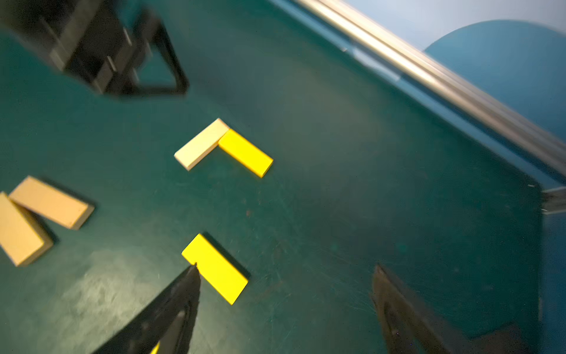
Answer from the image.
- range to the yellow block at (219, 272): 27.0 cm.
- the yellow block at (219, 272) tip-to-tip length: 9.3 cm.
